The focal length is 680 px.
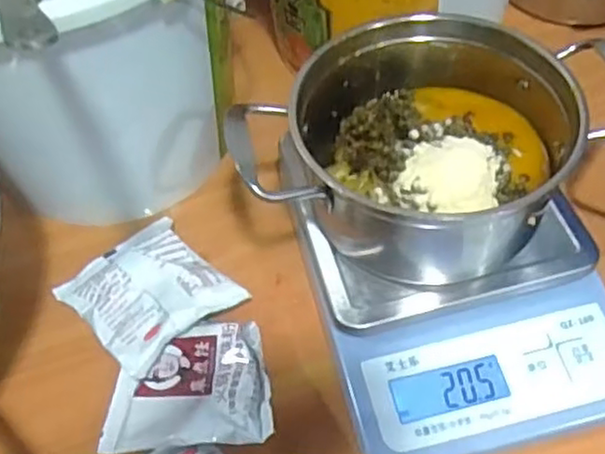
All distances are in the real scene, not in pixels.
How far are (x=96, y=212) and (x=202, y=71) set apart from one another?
0.396 ft

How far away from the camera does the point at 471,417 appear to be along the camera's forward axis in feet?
1.16

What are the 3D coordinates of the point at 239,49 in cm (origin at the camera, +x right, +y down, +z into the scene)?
(-5.3, -14.8, 56.8)

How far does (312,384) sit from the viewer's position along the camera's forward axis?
0.39 meters

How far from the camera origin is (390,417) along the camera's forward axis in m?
0.35

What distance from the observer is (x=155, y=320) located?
0.40 m

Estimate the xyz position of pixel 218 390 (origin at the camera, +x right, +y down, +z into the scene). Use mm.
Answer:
(-45, 88, 364)

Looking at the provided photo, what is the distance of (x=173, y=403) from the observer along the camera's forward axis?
14.46 inches

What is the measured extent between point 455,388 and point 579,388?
6.4 centimetres

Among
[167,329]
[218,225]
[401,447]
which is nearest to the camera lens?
[401,447]

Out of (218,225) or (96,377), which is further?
(218,225)

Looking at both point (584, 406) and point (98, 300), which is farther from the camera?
point (98, 300)

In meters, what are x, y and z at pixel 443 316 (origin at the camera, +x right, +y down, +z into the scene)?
(0.079, 0.050, 0.385)

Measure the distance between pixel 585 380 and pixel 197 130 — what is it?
0.27 meters

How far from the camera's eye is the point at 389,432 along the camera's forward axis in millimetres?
348

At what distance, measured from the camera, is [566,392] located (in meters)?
0.35

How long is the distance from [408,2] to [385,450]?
0.27 m

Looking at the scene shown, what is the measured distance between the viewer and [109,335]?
0.40 meters

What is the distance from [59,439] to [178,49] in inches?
9.01

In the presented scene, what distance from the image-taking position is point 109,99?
14.90 inches

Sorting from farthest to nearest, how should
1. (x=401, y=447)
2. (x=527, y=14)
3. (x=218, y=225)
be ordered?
(x=527, y=14) > (x=218, y=225) > (x=401, y=447)

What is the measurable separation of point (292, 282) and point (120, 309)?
10.5cm

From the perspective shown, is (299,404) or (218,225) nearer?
(299,404)
